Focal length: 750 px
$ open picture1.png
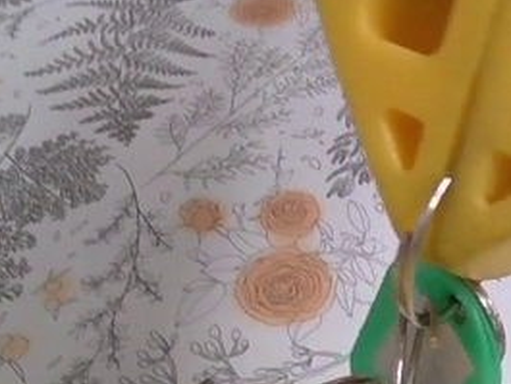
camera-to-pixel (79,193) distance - 0.358 m
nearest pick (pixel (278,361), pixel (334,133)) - pixel (278,361)
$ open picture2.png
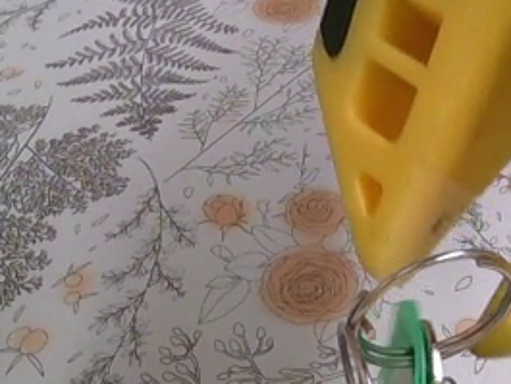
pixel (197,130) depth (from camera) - 0.375 m
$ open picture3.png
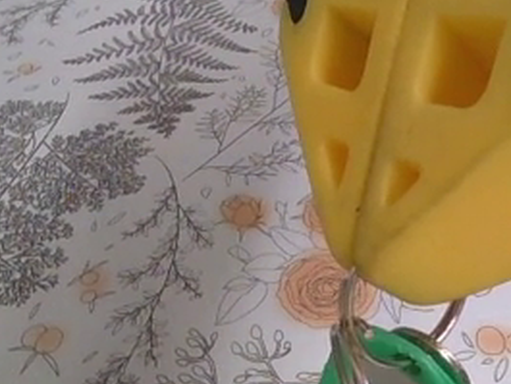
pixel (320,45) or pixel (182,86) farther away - pixel (182,86)
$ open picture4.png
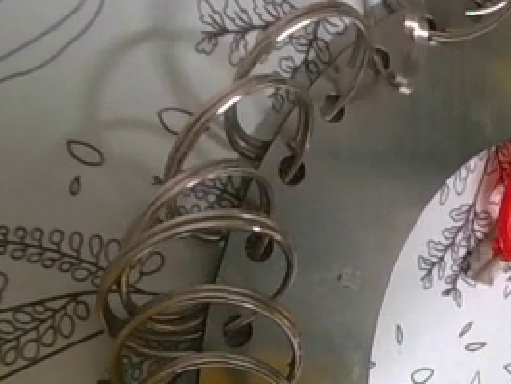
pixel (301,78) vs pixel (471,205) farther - pixel (471,205)
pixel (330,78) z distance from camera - 0.110 m
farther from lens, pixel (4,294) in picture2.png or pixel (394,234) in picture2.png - pixel (4,294) in picture2.png
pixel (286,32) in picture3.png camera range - 0.108 m
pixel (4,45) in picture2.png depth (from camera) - 0.442 m
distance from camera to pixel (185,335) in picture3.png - 0.282 m
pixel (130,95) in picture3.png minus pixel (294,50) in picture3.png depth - 0.291 m
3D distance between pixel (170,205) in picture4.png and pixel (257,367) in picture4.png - 0.025 m
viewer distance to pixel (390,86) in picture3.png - 0.089 m
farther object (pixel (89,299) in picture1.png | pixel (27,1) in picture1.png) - pixel (27,1) in picture1.png
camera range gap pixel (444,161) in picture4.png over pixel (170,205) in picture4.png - 0.024 m
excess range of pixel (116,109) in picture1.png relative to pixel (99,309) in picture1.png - 0.095 m
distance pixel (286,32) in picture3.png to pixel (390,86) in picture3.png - 0.025 m
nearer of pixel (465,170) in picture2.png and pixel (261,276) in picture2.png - pixel (465,170) in picture2.png
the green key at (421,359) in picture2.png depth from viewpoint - 0.104 m
